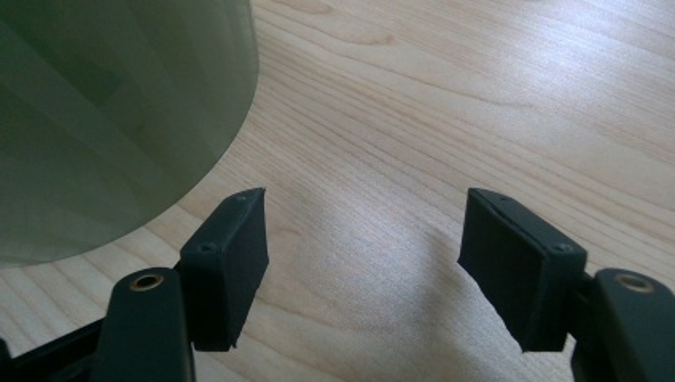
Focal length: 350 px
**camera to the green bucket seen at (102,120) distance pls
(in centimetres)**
8.1 cm

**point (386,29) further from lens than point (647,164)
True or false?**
true

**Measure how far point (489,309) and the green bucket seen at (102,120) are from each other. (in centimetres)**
12.2 cm

